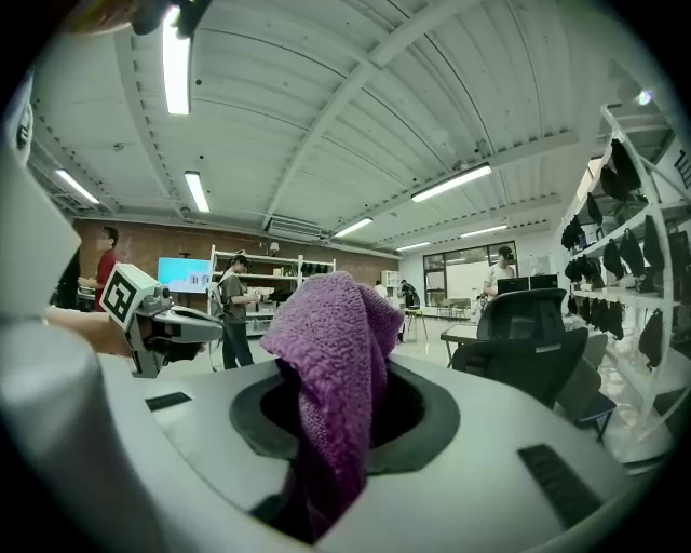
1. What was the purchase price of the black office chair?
The photo cannot show its price.
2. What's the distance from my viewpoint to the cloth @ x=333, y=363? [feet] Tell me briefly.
Close to 0.2 ft.
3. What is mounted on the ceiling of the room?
Several long, bright light fixtures are mounted on the ceiling.
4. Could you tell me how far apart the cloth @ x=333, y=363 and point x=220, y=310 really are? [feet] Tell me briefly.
The distance is about 6.9 ft.
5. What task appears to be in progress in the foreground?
A purple cloth appears to be undergoing handling with a gripper.
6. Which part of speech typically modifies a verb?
An adverb.
